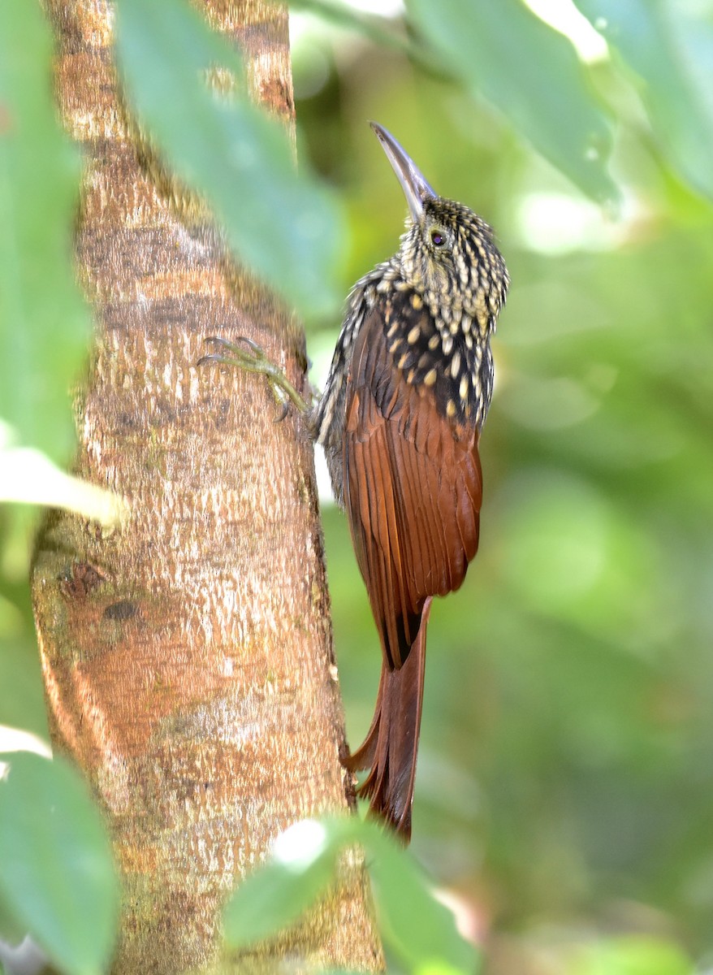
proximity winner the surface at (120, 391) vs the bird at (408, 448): surface at (120, 391)
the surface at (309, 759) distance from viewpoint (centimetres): 39.9
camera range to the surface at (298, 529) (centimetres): 40.7
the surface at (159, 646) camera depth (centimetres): 38.8
